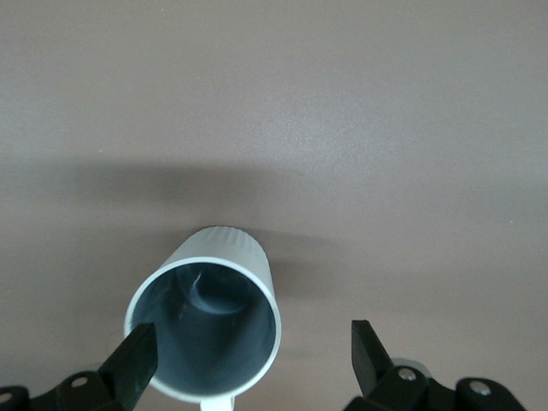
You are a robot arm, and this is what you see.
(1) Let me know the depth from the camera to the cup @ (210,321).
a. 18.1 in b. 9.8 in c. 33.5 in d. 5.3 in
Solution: b
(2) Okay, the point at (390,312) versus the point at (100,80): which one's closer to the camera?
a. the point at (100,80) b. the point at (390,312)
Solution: a
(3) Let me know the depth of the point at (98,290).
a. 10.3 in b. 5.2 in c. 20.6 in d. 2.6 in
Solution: a
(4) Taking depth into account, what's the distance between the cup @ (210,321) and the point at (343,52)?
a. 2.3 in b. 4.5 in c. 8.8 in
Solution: c
